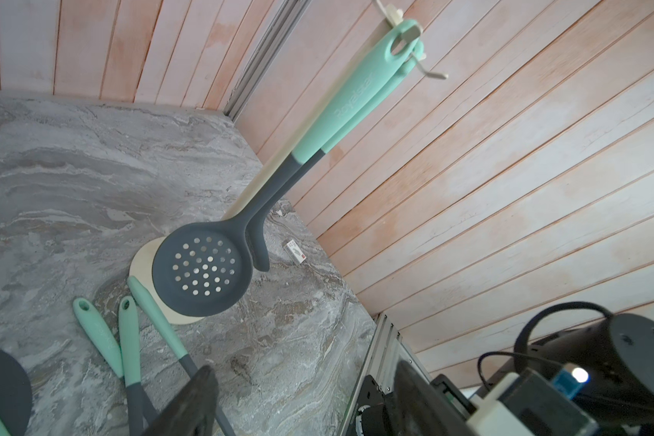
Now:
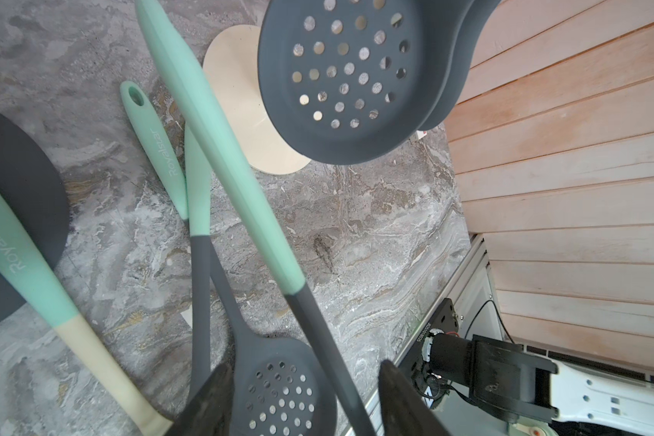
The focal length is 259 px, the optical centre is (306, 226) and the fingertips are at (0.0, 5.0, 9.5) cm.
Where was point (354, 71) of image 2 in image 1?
[208, 267]
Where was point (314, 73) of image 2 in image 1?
[187, 274]
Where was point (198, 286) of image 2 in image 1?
[133, 428]
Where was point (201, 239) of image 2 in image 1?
[135, 387]
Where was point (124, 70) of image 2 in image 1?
[75, 291]
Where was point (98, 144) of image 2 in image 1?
[56, 344]
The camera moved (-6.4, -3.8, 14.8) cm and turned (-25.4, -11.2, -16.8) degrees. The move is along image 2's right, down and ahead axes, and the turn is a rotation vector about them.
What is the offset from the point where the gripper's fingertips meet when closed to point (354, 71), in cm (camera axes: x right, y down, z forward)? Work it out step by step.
Match in image 1: (208, 267)
Lens distortion: small
Corrected for the turn = (208, 267) rotated by (25.4, 11.2, 16.8) degrees = (269, 129)
Disparity in x = 269 - 354 = -85 px
Pixels from centre = 269 - 306 = -37 px
Depth = (focal length · move right - pixels from centre · move ahead) / disparity = (259 · (-6.4) - (-37) · 14.8) / (-85) = (-1657.6 - (-547.6)) / (-85) = -1110 / (-85) = 13.1 cm
Right of the camera ≈ 2.4 cm
Down from the camera ≈ -7.4 cm
From the fingertips = (right, down, depth) - fingertips = (2.4, -7.4, 13.1) - (0.0, 5.0, 9.5) = (2.4, -12.4, 3.6) cm
Between the fingers? no
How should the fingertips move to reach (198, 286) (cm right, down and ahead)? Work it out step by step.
Match in image 1: (133, 428)
Lens distortion: small, but non-square pixels can throw off triangulation
Depth by eye ≈ 20.5 cm
Right of the camera ≈ -8.6 cm
Down from the camera ≈ 4.4 cm
From the fingertips = (right, down, depth) - fingertips = (-8.6, 4.4, 20.5) - (0.0, 5.0, 9.5) = (-8.6, -0.6, 11.0) cm
Between the fingers? no
